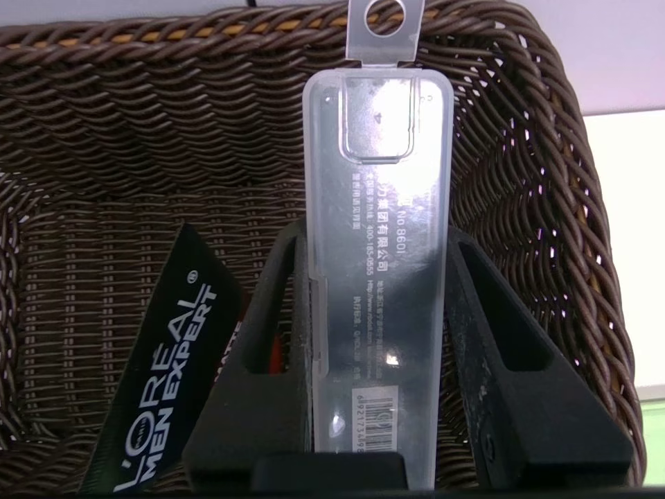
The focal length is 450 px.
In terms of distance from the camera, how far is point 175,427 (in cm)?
12.5

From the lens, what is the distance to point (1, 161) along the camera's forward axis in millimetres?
222

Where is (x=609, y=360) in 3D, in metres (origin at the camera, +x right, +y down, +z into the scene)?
(0.090, 0.036, 0.142)

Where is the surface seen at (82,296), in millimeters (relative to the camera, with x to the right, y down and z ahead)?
(-135, 26, 243)

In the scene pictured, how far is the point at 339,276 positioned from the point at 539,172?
0.09 metres

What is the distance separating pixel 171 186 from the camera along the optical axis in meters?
0.25

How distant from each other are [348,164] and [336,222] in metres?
0.02

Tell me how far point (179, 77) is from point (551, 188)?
0.15 meters

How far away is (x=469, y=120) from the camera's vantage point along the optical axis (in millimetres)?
200

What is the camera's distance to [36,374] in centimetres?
23.3

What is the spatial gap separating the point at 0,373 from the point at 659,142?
0.40 meters

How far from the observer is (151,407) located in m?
0.12

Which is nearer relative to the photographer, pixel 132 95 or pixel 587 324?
pixel 587 324

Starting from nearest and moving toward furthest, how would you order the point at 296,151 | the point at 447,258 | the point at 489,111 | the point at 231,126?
1. the point at 447,258
2. the point at 489,111
3. the point at 231,126
4. the point at 296,151

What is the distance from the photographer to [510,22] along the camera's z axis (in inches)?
6.52

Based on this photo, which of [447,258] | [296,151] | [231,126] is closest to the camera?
[447,258]

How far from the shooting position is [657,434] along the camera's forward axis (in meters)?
0.23

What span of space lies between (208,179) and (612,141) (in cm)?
24.7

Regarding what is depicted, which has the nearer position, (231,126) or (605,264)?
(605,264)

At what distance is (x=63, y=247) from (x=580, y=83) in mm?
300

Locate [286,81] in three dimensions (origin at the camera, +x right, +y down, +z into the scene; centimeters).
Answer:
(-1.9, -7.0, 18.7)

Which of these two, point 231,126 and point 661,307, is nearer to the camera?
point 231,126

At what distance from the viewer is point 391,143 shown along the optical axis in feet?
0.42
